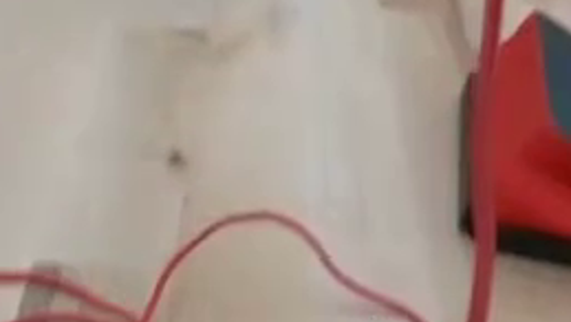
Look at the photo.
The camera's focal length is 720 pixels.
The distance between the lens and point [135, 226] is 253 mm.
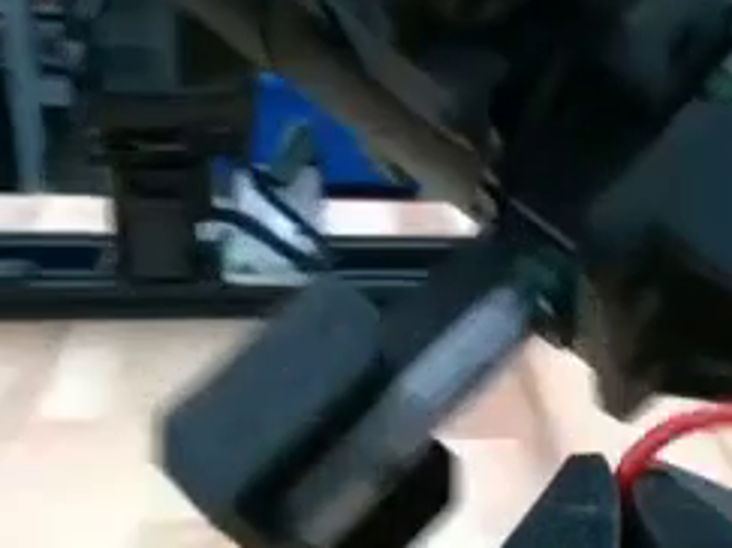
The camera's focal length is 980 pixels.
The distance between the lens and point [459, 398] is 145 mm.
